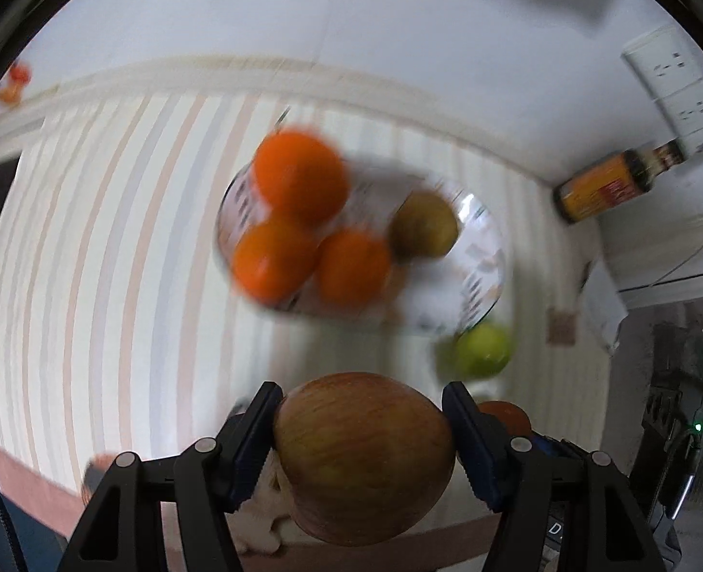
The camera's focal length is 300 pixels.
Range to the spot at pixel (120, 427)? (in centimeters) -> 20
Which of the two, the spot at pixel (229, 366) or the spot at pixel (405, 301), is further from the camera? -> spot at pixel (405, 301)
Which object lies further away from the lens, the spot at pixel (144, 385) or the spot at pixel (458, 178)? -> spot at pixel (458, 178)
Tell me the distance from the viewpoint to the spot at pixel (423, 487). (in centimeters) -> 8
